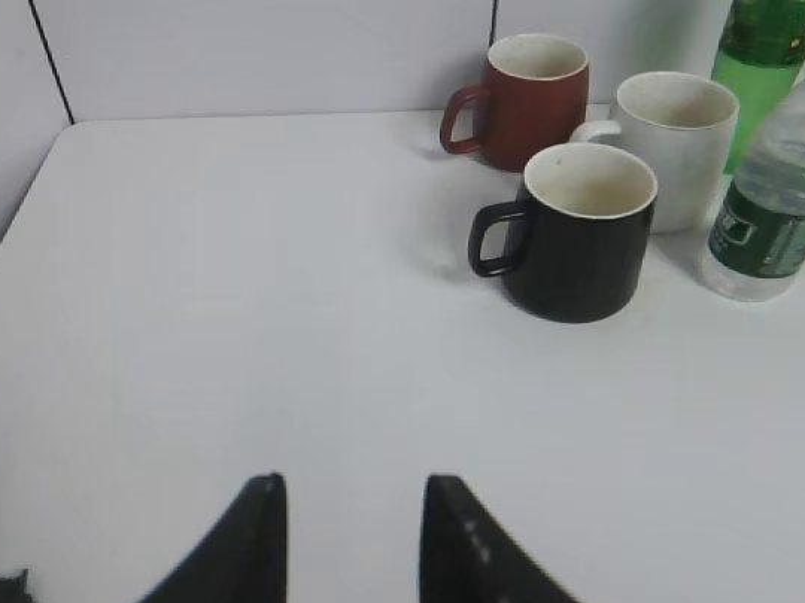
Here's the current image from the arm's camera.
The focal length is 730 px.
Q1. Ignoring the half of the frame that the black cup is in, which half remains to look at, left or right?
A1. left

Q2. Seen from the camera, is the motion left or right when the hand shifts sideways from where the dark red mug @ x=522, y=96 is to where the white mug @ x=671, y=128 is?
A2. right

Q3. Which way, right or left in the camera view, would the white mug @ x=671, y=128 need to slide to close the horizontal gap with the dark red mug @ x=522, y=96?
A3. left

Q4. Would shoving the black cup leftward bring it closer to the middle of the picture?
A4. yes

Q5. If the image is covered over from the bottom upward, is the black cup hidden before the dark red mug @ x=522, y=96?
A5. yes

